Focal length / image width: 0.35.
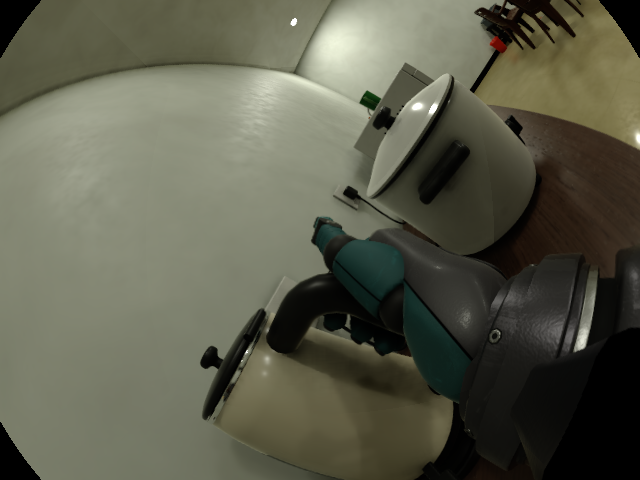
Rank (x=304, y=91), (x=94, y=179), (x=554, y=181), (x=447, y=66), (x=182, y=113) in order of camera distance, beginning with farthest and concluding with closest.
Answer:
(x=447, y=66)
(x=304, y=91)
(x=182, y=113)
(x=94, y=179)
(x=554, y=181)

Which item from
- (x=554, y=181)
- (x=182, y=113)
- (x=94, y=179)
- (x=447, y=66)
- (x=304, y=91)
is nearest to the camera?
(x=554, y=181)

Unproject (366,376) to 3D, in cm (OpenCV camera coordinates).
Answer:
(3.4, 10.0, 13.9)

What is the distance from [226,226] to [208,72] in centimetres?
172.6

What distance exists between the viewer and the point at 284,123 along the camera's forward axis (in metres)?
0.923

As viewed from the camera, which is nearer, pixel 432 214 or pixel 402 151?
pixel 402 151

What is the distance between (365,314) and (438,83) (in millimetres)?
293

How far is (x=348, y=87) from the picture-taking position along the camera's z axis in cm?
317.0

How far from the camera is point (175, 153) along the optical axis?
1.535 feet

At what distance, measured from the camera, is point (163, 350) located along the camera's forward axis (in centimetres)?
21.1

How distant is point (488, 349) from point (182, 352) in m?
0.310

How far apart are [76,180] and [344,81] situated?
3977mm

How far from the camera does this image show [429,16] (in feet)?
6.354

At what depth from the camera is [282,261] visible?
40.1cm

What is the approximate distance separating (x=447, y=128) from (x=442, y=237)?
0.157m

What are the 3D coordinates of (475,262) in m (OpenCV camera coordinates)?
(0.053, 0.008, 0.063)

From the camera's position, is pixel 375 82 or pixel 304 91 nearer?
pixel 304 91

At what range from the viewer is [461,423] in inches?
5.32

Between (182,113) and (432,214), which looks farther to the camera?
(182,113)

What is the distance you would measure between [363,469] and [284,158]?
0.736 meters

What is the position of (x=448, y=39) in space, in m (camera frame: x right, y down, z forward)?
(2.084, -3.252, 2.092)

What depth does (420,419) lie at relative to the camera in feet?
0.388

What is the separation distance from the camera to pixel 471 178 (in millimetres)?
208
